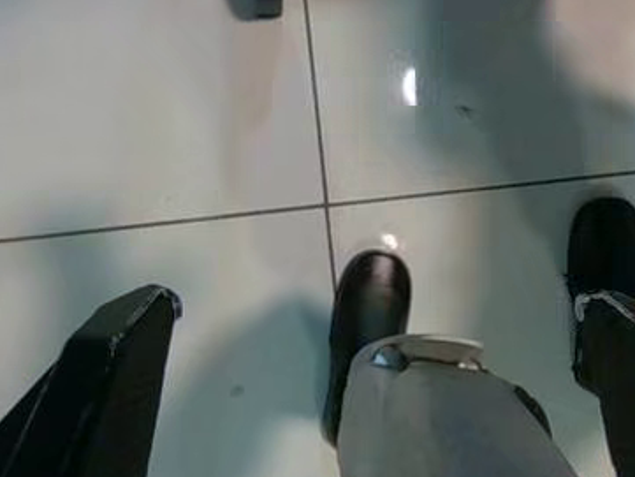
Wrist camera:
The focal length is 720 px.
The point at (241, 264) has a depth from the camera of 63.9 cm.
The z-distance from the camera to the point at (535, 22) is 62.6 cm.
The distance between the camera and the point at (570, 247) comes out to 64.5 cm.
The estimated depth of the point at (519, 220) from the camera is 64.6 cm.
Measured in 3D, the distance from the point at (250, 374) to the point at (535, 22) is 40.7 cm.
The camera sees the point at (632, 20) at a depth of 62.8 cm.
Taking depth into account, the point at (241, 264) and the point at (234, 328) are 5.8 cm apart.
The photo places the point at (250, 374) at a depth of 64.8 cm.
